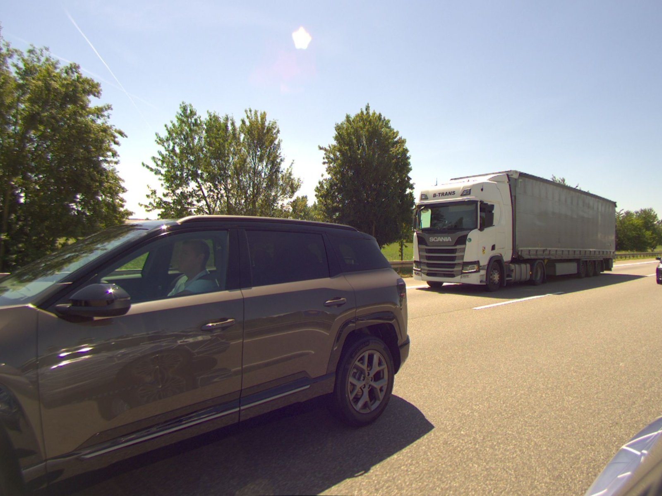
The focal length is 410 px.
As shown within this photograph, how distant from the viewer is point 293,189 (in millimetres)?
21701

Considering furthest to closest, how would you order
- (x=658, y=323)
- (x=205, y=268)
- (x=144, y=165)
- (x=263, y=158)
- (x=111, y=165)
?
(x=263, y=158) → (x=144, y=165) → (x=111, y=165) → (x=658, y=323) → (x=205, y=268)

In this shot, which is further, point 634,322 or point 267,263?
point 634,322

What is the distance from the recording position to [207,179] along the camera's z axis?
1854cm

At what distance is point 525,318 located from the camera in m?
8.48

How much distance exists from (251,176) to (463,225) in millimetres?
10716

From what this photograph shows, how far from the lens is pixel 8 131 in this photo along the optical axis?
12.9 metres

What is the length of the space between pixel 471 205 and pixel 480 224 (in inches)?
33.9

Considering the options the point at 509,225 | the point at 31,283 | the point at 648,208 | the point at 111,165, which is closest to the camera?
the point at 31,283

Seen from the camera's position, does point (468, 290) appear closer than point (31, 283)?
No

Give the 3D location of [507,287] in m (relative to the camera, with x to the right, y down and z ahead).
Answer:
(6.18, 1.32, 14.87)

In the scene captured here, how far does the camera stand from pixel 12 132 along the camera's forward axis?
12951 millimetres

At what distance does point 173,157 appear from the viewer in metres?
19.8

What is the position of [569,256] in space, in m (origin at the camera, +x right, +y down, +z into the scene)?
(10.39, 0.33, 18.62)

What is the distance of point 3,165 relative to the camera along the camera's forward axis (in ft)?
42.5

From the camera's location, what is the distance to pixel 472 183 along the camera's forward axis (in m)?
13.6

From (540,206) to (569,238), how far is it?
3.52 meters

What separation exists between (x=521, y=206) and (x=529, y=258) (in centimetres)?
258

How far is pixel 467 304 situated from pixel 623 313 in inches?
124

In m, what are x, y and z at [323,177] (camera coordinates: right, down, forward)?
(-0.51, -4.39, 26.70)

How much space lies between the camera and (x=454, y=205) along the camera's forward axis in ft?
46.8

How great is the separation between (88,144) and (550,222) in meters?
18.3

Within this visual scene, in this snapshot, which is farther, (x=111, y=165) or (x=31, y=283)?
(x=111, y=165)
